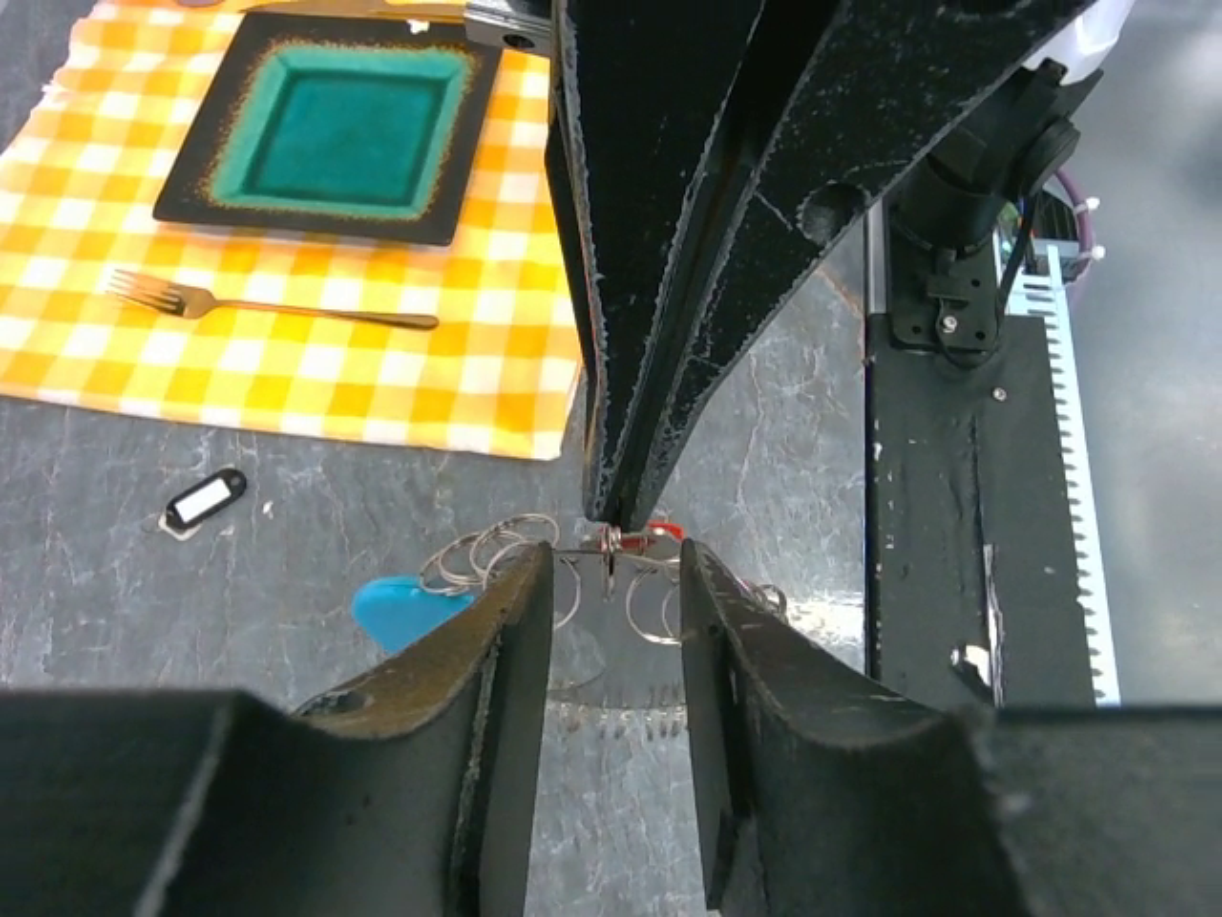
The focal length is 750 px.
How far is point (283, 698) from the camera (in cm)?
40.0
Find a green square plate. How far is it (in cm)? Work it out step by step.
Pixel: (337, 125)
Opposite edges: (196, 113), (478, 137)
Apparent size = √((478 − 196)² + (137 − 113)²) = 283 px
Actual size ≈ 20.7 cm
Distance = focal length × actual size / apparent size = 750 × 20.7 / 283 = 54.9 cm
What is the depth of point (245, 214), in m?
0.502
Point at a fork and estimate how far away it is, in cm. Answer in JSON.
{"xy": [180, 300], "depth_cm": 49.1}
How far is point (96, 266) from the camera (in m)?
0.504
